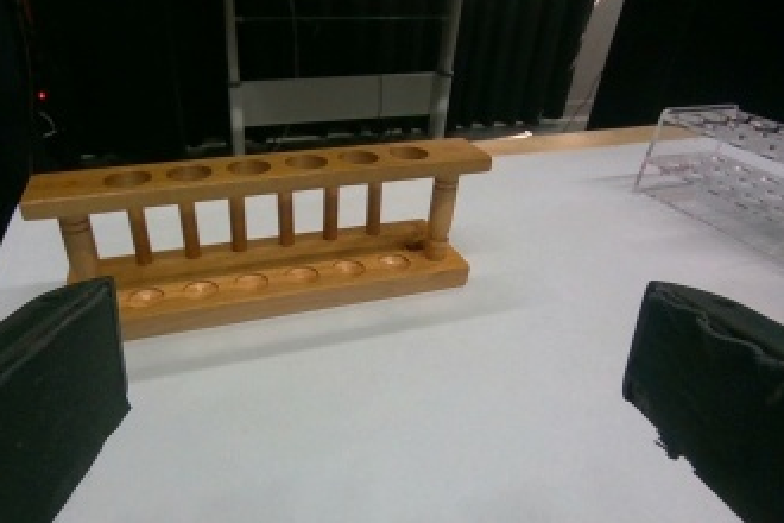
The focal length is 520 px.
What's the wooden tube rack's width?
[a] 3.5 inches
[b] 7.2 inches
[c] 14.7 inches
a
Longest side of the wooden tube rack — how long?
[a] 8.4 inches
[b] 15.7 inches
a
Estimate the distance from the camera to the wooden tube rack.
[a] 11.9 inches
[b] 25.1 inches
a
